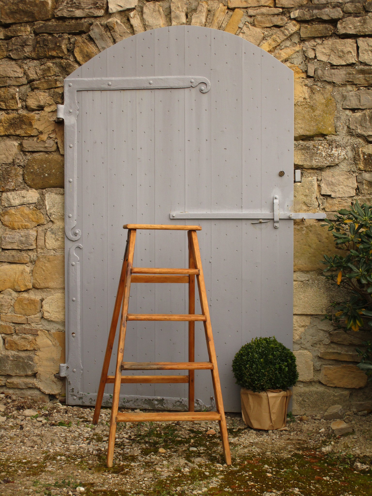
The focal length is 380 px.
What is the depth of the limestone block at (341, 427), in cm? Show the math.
Edges: (330, 428), (352, 428)
True span: about 13.5 cm
Span in pixels = 352 - 330 = 22 px
Depth = focal length * true span / span in pixels = 380 * 13.5 / 22 = 233.2 cm
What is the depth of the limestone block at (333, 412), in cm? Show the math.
Edges: (324, 413), (344, 413)
True span: about 13.3 cm
Span in pixels = 344 - 324 = 20 px
Depth = focal length * true span / span in pixels = 380 * 13.3 / 20 = 252.7 cm
